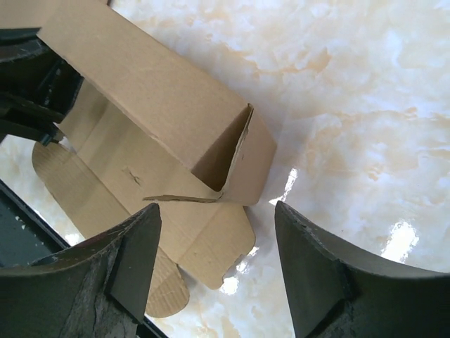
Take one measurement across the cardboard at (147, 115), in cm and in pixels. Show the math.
Real size ≈ 16.6 cm
Edge pixels: (68, 62), (260, 192)
Size in the image = √((260 - 68)² + (192 - 62)²) = 232 px
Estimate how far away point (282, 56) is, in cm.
23.4
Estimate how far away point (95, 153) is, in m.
0.301
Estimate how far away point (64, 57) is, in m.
0.188
